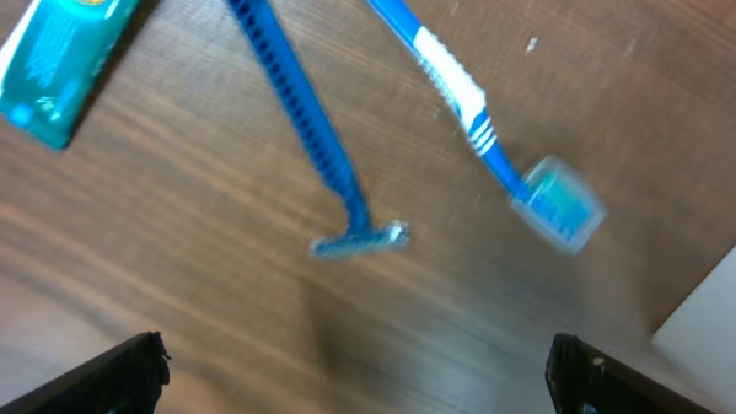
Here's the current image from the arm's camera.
Input: Find the distance between the blue toothbrush located at (482, 132) and the camera. (in cm) Round it. Write numbers in words.
Output: fifteen centimetres
Input: What distance is the teal toothpaste tube located at (55, 52) from the camera at? (in cm) Round it. Write numbers in words.
Output: fourteen centimetres
Input: Distance from camera: which is greater, the blue razor located at (315, 136) or pixel (451, 338)?
Output: pixel (451, 338)
Input: What depth does the camera see the container located at (715, 312) at? (in cm) Round it. Write numbers in words.
Output: nineteen centimetres
Input: Is pixel (594, 209) less than 10 centimetres away from where the picture was taken?
Output: no
Input: In this picture, how far from the camera is pixel (538, 268)? (in cm) Round it. Write numbers in words.
Output: eighteen centimetres
Input: What's the camera's distance to pixel (324, 91)? (in cm) Round it. Write numbers in words.
Output: sixteen centimetres
Input: Give me the range from the camera to pixel (299, 262). (in cm) Round it. Write numbers in words.
Output: eighteen centimetres
